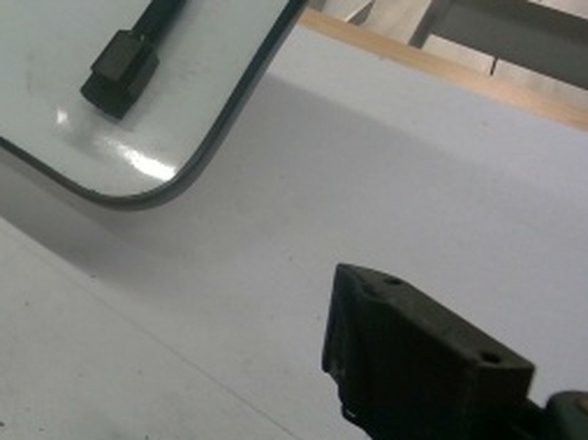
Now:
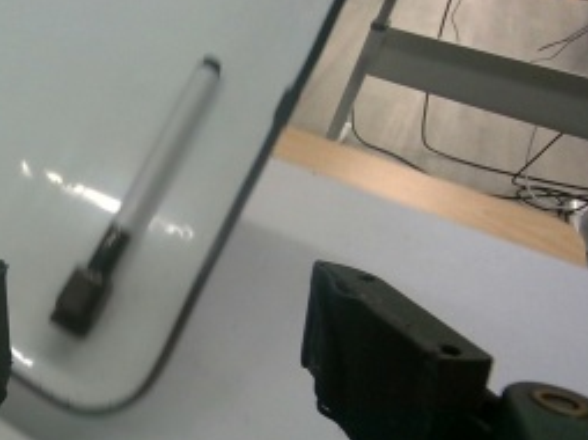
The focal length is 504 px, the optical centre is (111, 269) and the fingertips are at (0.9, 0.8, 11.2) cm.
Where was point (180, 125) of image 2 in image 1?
out of view
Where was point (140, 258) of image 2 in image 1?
[193, 32]
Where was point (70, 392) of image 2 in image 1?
[97, 182]
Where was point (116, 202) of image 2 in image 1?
out of view
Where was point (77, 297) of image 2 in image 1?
[118, 58]
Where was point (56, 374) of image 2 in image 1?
[82, 159]
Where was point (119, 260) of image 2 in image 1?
[169, 29]
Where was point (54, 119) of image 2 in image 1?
out of view
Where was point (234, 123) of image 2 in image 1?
out of view
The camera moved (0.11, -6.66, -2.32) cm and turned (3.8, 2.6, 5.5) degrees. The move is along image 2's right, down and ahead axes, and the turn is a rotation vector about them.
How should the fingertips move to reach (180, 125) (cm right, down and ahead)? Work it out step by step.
In image 1: out of view, so can't triangulate
Estimated depth ≈ 20.0 cm
Right of the camera = (x − centre x) × depth ÷ focal length = (180 − 111) × 20.0 ÷ 504 = 2.7 cm
Down from the camera = (y − centre y) × depth ÷ focal length = (125 − 269) × 20.0 ÷ 504 = -5.7 cm
Offset = (right, down, depth) − fingertips = (2.7, -5.7, 20.0) − (0.9, 0.8, 11.2) = (1.8, -6.5, 8.8) cm
Between the fingers? no
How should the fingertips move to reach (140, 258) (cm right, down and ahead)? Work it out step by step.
In image 1: (193, 32)
Lens distortion: small
Corrected for the turn = (193, 32) rotated by (-3.8, -2.6, -5.5) degrees = (147, 67)
Parallax in y = 67 − 258 = -191 px
Pixels from centre = 67 − 269 = -202 px
Depth = (focal length × move down − pixels from centre × move ahead) ÷ parallax = (504 × (-6.66) − (-202) × (-2.32)) ÷ (-191) = (-3356.64 − 468.64) ÷ (-191) = -3825.28 ÷ (-191) = 20.0 cm
Right of the camera = (x − centre x) × depth ÷ focal length = (140 − 111) × 20.0 ÷ 504 = 1.2 cm
Down from the camera = (y − centre y) × depth ÷ focal length = (258 − 269) × 20.0 ÷ 504 = -0.4 cm
Offset = (right, down, depth) − fingertips = (1.2, -0.4, 20.0) − (0.9, 0.8, 11.2) = (0.3, -1.2, 8.8) cm
Between the fingers? no
